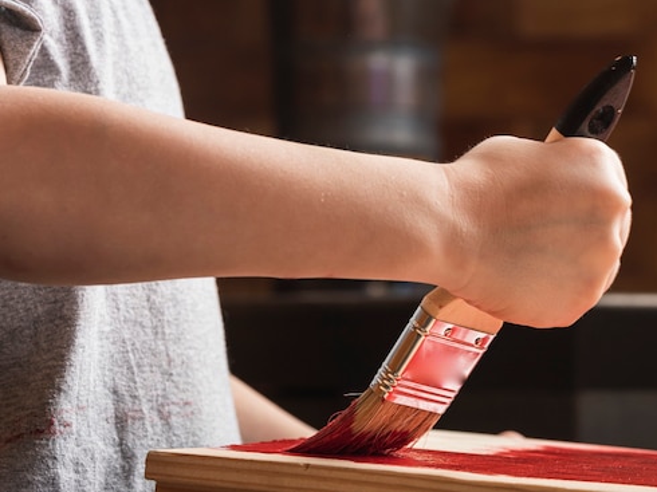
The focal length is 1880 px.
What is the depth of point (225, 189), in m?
0.699
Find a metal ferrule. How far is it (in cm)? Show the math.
Pixel: (429, 363)
Edges: (384, 397), (473, 330)
Size in the image = √((473 - 384)² + (397 - 330)²) = 111 px
Physical size ≈ 4.6 cm
Depth = focal length × physical size / size in the image = 1880 × 4.6 / 111 = 77.9 cm
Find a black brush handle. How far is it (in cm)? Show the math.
Pixel: (598, 103)
Edges: (551, 141), (637, 59)
Size in the image = √((637 - 551)² + (141 - 59)²) = 119 px
Physical size ≈ 4.8 cm
Depth = focal length × physical size / size in the image = 1880 × 4.8 / 119 = 75.8 cm
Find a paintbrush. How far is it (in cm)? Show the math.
Pixel: (449, 322)
Edges: (358, 453), (634, 56)
Size in the image = √((634 - 358)² + (453 - 56)²) = 484 px
Physical size ≈ 19.9 cm
Depth = focal length × physical size / size in the image = 1880 × 19.9 / 484 = 77.3 cm
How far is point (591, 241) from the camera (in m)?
0.750
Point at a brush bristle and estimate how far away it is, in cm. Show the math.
Pixel: (369, 428)
Edges: (290, 449), (439, 414)
Size in the image = √((439 - 290)² + (449 - 414)²) = 153 px
Physical size ≈ 6.3 cm
Depth = focal length × physical size / size in the image = 1880 × 6.3 / 153 = 77.4 cm
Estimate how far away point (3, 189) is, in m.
0.682
